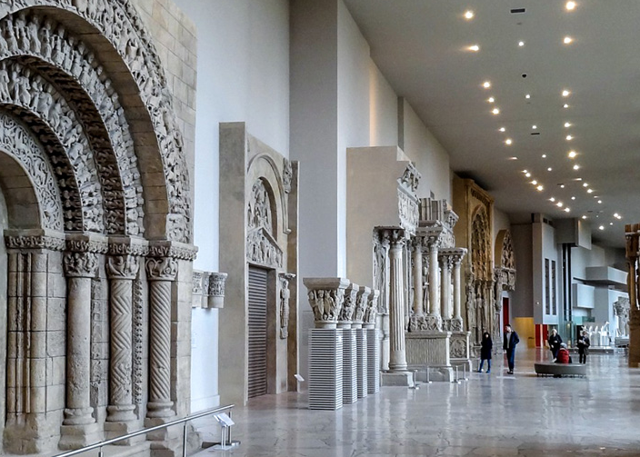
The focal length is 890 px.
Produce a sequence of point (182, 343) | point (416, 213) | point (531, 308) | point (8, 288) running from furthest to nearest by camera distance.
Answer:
point (531, 308) → point (416, 213) → point (182, 343) → point (8, 288)

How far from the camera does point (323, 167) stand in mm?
19203

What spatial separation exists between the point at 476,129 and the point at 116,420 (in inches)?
964

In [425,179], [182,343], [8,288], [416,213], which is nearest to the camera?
[8,288]

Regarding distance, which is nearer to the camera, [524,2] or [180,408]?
[180,408]

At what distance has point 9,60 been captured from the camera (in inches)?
330

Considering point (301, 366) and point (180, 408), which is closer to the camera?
point (180, 408)

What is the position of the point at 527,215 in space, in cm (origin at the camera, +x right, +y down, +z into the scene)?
(1257, -77, 5441)

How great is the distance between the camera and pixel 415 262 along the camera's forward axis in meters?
25.1

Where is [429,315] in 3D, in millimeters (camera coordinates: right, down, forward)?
(2910, 2320, 23853)

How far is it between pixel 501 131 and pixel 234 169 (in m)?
19.1

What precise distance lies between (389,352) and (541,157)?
58.7 ft

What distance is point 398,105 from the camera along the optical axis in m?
27.8

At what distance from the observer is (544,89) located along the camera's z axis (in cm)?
2672

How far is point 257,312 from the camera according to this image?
16.8 metres

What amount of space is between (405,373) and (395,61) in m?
8.76

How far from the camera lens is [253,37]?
16.9 metres

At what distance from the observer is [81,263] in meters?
9.42

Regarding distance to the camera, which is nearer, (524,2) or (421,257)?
(524,2)

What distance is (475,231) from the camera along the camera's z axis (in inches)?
1643

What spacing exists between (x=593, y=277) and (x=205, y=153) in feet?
176

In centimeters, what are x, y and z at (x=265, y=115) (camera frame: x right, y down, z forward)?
(-107, -224, 1768)

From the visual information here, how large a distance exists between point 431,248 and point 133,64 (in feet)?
54.5
